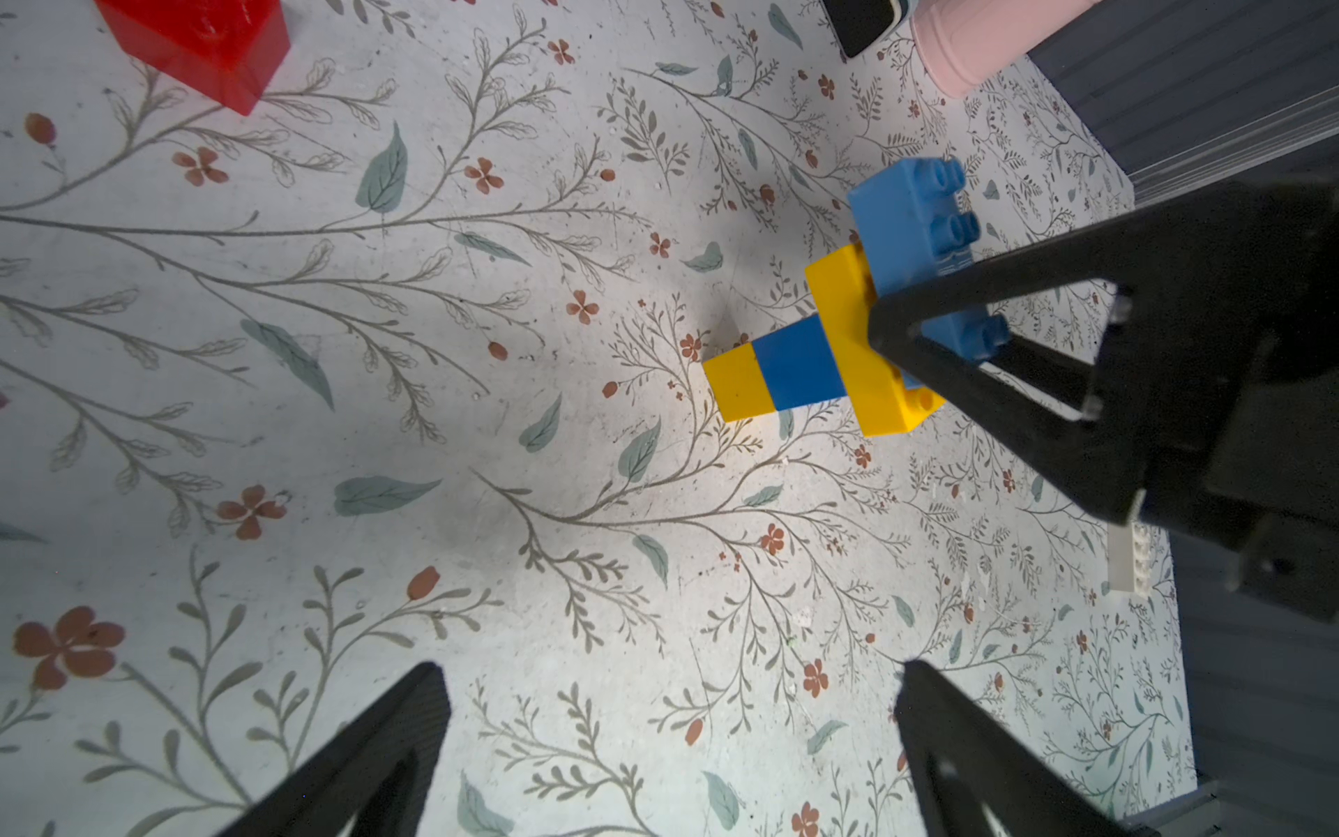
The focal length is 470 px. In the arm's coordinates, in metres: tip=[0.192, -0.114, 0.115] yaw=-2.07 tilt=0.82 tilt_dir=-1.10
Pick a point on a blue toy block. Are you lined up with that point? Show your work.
Blue toy block: at (797, 361)
Spot straight below the gripper: (530, 601)
Offset right in the picture ≈ 0.084 m
Offset up in the picture ≈ 0.087 m
Picture right, in the arm's axes = (cos(yaw), sin(yaw)) = (cos(-2.07), sin(-2.07)) = (-0.479, -0.878)
Picture up, in the arm's axes = (-sin(yaw), cos(yaw)) = (0.878, -0.479)
Move = offset right × picture right + offset up × picture up = 0.084 × (-0.479, -0.878) + 0.087 × (0.878, -0.479) = (0.036, -0.115) m
Target = tip + move = (0.192, -0.114) + (0.036, -0.115) = (0.228, -0.229) m
Distance to move = √(0.036² + (-0.115)²) = 0.121 m
Lined up (within 0.02 m)? 0.121 ≥ 0.02, so no
